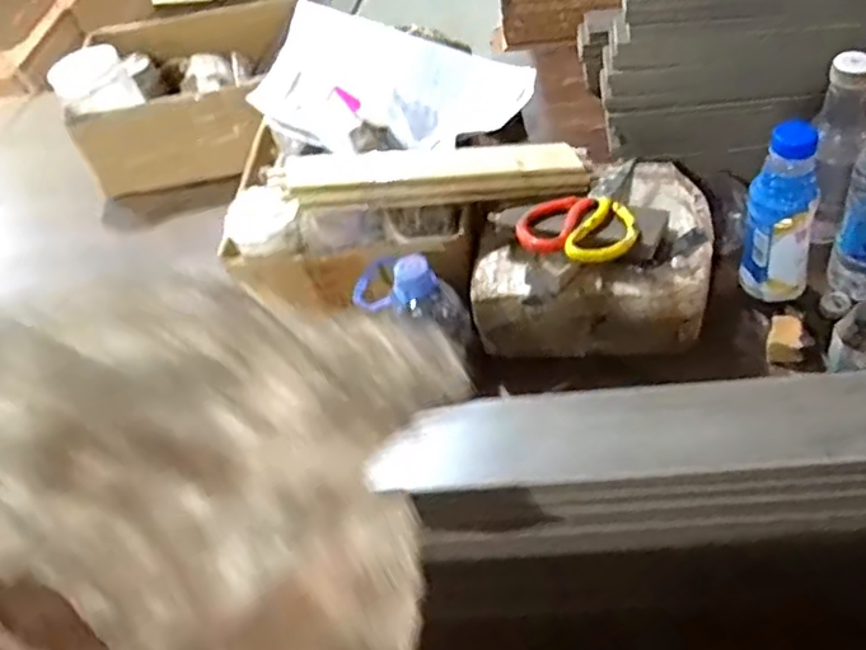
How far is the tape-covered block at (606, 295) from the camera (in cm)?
77.7
